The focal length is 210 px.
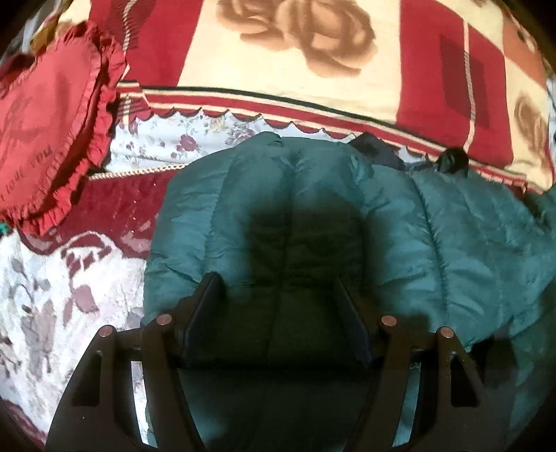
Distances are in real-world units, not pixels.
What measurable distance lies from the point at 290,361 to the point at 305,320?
2.2 cm

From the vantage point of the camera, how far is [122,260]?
0.18 m

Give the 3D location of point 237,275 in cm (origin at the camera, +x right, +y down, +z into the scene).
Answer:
(-2.0, 2.4, 10.8)

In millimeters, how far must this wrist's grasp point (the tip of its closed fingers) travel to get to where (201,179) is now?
89

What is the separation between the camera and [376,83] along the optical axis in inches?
7.88

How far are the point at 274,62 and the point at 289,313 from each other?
0.26m

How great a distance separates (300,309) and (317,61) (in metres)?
0.26

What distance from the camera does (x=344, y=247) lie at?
11.5 cm

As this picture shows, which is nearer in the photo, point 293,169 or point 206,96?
point 293,169

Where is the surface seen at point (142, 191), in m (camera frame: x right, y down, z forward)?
(-0.175, -0.049, 0.243)

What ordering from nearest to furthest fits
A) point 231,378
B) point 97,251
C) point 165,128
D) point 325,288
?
point 231,378
point 325,288
point 97,251
point 165,128

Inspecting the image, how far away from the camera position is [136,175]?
252 mm

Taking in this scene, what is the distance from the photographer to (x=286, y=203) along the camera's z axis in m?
0.13

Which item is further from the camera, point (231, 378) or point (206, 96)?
point (206, 96)

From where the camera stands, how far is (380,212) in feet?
0.41

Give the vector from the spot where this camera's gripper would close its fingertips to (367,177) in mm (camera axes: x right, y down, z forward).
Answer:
(67, -72, 13)

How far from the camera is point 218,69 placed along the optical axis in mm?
205

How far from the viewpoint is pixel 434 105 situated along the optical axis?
0.20 m

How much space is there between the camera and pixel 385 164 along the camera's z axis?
194mm

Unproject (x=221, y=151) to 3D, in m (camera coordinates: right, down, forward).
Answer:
(-0.045, -0.064, 0.169)

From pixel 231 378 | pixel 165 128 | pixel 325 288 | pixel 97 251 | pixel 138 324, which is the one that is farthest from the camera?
pixel 165 128

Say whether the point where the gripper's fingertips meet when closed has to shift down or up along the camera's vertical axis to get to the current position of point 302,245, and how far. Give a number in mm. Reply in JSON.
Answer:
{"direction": "up", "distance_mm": 26}

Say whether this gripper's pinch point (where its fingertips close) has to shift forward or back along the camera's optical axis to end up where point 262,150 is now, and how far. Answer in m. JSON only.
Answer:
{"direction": "forward", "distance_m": 0.026}

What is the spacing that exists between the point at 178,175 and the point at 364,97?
0.732 feet

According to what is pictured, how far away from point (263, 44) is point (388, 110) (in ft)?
0.57

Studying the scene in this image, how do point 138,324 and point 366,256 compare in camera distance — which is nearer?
point 366,256

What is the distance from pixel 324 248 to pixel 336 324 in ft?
0.14
